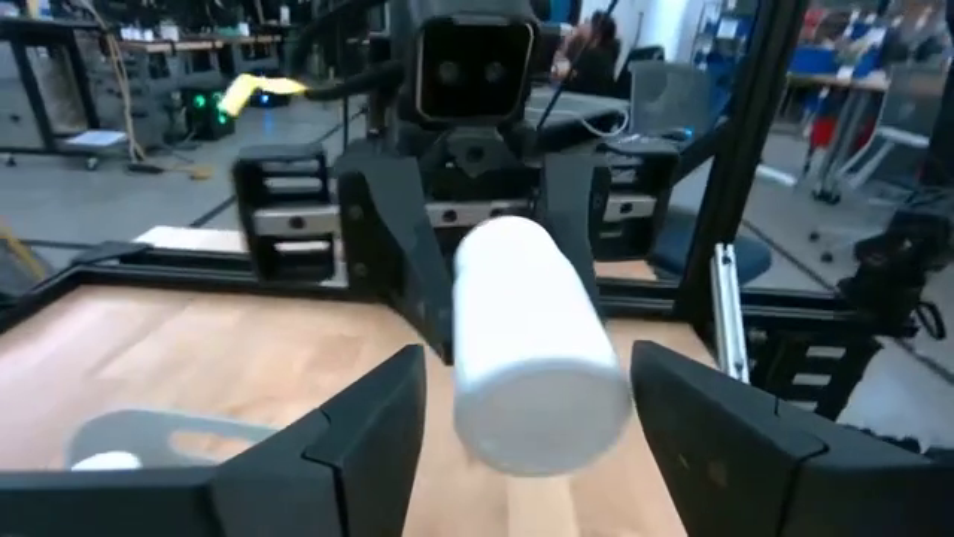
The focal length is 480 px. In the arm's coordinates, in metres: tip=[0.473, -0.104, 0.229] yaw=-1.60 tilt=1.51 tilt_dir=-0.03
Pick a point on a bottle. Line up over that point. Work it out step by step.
Bottle: at (541, 385)
Going straight down, the gripper lands at: (525, 358)
Gap right in the image ≈ 0.003 m
Gap up in the image ≈ -0.006 m
Image right, in the arm's axes = (cos(yaw), sin(yaw)) = (cos(-1.60), sin(-1.60)) = (-0.029, -1.000)
Image up, in the arm's axes = (-sin(yaw), cos(yaw)) = (1.000, -0.029)
Move = gap right · image right + gap up · image up = 0.003 · (-0.029, -1.000) + (-0.006) · (1.000, -0.029) = (-0.006, -0.003) m
Target = tip + move = (0.473, -0.104) + (-0.006, -0.003) = (0.467, -0.107) m
Length of the move = √((-0.006)² + (-0.003)²) = 0.007 m
Lined up to begin with (within 0.02 m)? 0.007 < 0.02, so yes
